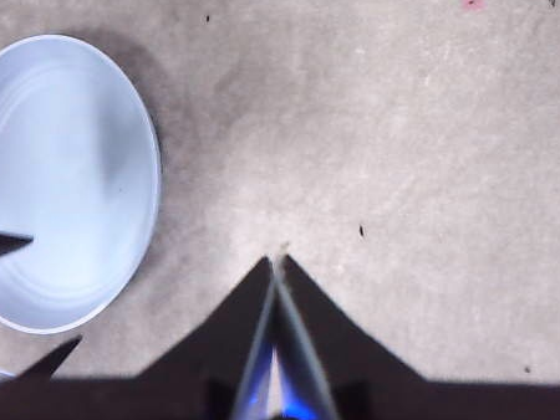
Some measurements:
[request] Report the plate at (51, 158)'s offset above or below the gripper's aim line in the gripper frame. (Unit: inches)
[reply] 2.9 in down
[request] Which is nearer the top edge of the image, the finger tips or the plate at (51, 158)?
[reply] the plate at (51, 158)
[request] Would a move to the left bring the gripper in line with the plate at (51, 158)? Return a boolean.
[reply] true
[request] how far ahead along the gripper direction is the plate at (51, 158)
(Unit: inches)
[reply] 10.6 in
